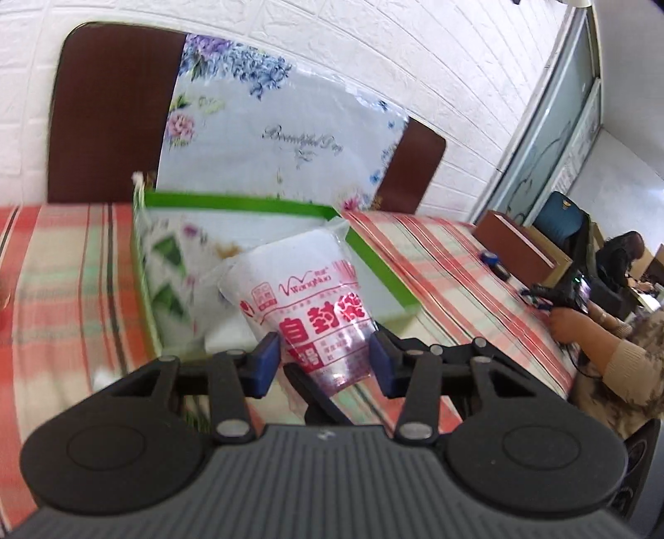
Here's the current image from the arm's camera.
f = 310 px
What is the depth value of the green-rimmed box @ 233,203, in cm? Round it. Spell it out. Thirty-six centimetres
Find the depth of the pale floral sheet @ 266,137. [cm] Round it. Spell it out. Forty-five centimetres
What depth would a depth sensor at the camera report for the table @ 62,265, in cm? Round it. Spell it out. Twenty-four centimetres
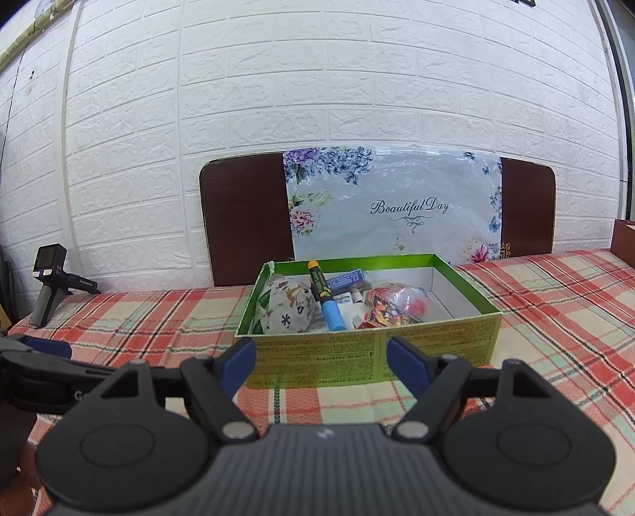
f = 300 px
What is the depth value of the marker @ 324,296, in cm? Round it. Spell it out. Thirty-two centimetres
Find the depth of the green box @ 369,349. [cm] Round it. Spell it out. Twenty-seven centimetres
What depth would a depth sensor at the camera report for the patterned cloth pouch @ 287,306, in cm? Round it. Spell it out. Thirty-one centimetres
